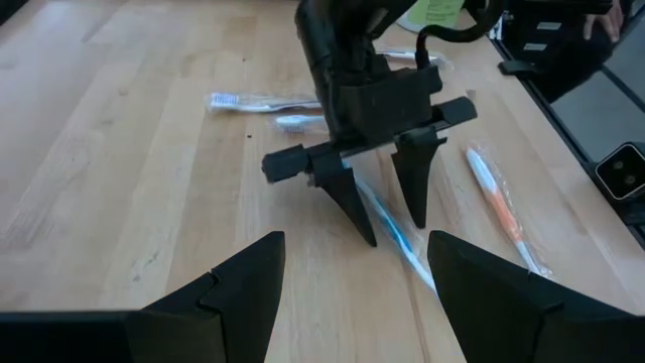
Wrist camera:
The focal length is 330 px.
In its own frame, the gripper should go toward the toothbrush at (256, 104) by 9.1cm left and 1.4cm up.
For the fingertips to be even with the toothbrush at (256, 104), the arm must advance 29.2cm.
